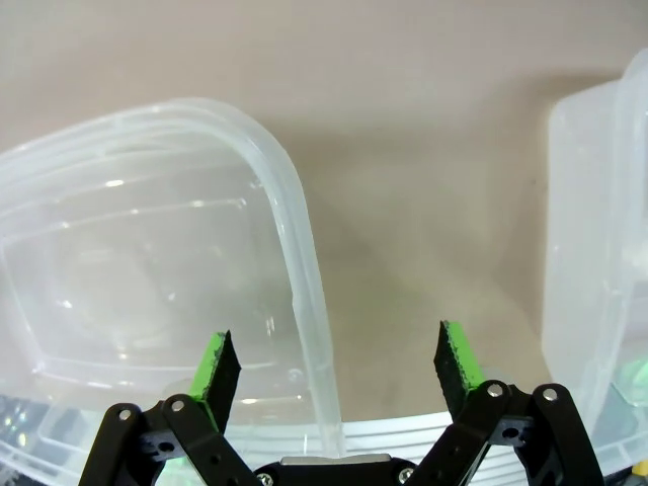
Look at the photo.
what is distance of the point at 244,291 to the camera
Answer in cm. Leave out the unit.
21
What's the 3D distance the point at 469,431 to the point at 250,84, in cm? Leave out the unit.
18
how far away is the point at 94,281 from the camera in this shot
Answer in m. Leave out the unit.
0.22
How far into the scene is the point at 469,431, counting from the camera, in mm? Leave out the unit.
79
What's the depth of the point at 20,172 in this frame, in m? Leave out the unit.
0.20
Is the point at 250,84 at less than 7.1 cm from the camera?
no
